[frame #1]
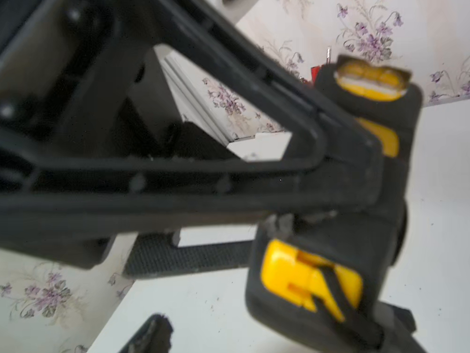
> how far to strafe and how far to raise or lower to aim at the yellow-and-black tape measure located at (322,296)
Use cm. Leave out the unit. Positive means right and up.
[+1.2, +3.0]
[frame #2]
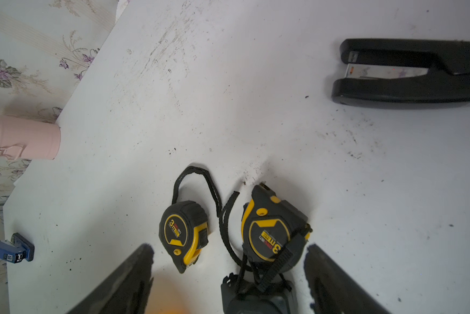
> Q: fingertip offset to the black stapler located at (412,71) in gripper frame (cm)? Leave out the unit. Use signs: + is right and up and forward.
[+14.3, +7.7, +8.9]
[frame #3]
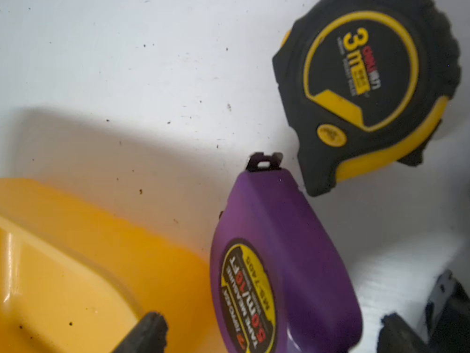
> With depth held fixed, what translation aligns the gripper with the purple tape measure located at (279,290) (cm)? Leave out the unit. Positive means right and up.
[+0.4, +0.5]
